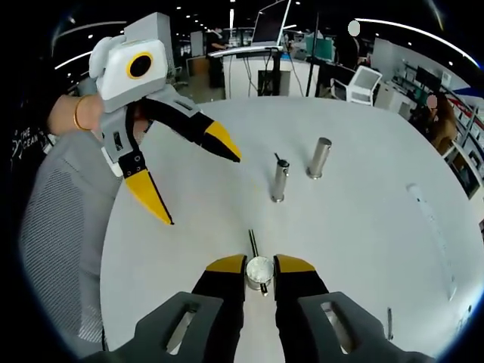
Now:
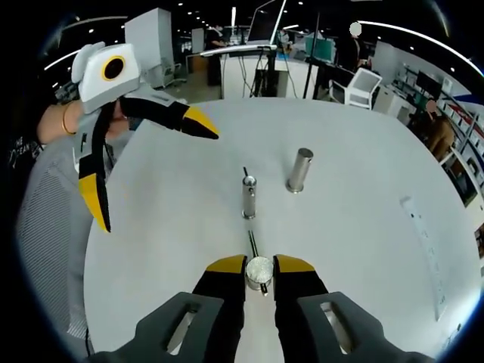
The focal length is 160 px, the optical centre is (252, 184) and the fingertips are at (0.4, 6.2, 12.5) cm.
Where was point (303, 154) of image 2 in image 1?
[323, 142]
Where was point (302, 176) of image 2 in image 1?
[321, 163]
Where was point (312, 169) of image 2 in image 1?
[327, 158]
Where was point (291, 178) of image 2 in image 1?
[311, 165]
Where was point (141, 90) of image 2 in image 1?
[164, 92]
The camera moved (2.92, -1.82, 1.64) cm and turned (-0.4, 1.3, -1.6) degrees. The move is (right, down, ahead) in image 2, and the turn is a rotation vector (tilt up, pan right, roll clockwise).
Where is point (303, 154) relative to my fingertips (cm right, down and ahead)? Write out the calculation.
In image 1: (323, 142)
Lens distortion: too large to triangulate
Depth ≈ 17.7 cm
Right of the camera ≈ 5.9 cm
Down from the camera ≈ -3.5 cm
From the fingertips = (right, down, depth) − fingertips = (5.9, -3.5, 17.7) − (0.4, 6.2, 12.5) = (5.5, -9.7, 5.2) cm
Between the fingers? no
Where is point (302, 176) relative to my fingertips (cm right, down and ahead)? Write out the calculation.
In image 1: (321, 163)
Lens distortion: too large to triangulate
Depth ≈ 19.8 cm
Right of the camera ≈ 6.4 cm
Down from the camera ≈ -1.0 cm
From the fingertips = (right, down, depth) − fingertips = (6.4, -1.0, 19.8) − (0.4, 6.2, 12.5) = (6.0, -7.2, 7.3) cm
Between the fingers? no
